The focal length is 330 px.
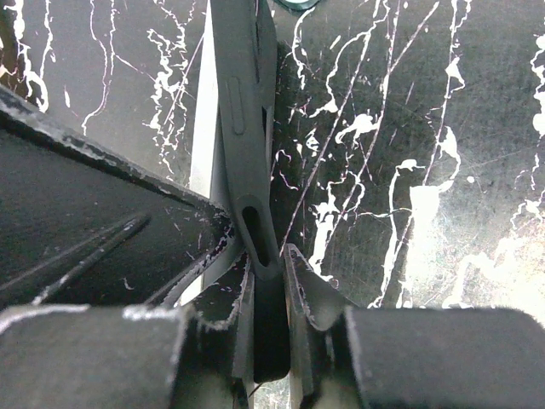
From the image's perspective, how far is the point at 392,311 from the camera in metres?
0.034

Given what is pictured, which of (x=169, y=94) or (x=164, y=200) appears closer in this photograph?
(x=164, y=200)

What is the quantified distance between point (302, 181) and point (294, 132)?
2.6 centimetres

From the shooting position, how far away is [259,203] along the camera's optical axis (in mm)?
103

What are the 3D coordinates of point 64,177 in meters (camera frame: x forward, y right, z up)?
(0.066, -0.042, 0.006)

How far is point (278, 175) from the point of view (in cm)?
17.9

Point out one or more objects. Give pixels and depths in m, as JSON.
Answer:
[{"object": "case", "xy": [243, 112], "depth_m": 0.103}]

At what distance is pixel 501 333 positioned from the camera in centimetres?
3.3

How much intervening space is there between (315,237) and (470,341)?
0.472 feet

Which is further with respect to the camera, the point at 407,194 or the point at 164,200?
the point at 407,194

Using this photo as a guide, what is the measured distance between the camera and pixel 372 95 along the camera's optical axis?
163mm

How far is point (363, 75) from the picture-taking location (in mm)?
163

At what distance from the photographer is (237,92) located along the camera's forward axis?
10.2cm

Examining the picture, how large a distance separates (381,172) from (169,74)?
0.429 ft

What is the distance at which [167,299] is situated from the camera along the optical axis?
0.089 metres

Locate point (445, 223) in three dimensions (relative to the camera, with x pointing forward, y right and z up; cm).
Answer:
(15.9, 8.1, -0.7)

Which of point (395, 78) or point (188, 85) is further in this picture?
point (188, 85)

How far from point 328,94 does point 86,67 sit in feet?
0.501
